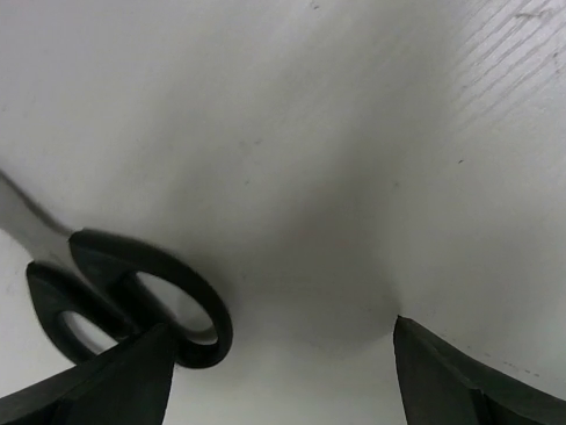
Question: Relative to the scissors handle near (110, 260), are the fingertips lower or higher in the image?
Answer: lower

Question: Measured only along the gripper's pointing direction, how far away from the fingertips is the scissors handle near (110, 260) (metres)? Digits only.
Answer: 0.009

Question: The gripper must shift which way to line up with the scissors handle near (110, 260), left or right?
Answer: left

